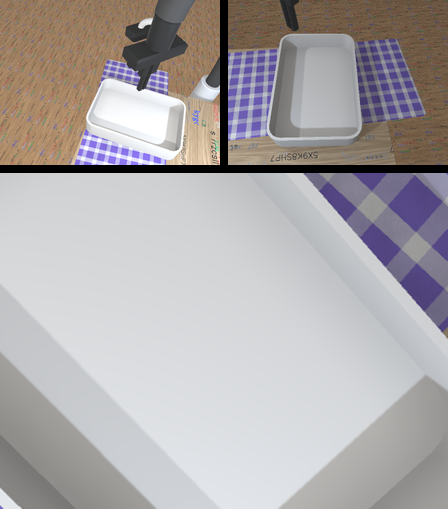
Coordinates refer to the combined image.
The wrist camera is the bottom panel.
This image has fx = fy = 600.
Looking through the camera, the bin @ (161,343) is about 326 millimetres away.
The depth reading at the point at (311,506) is 355 millimetres.
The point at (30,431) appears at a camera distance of 320 millimetres.
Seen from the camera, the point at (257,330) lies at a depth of 334 millimetres.
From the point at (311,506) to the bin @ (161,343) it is 128 millimetres.
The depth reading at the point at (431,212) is 345 millimetres.
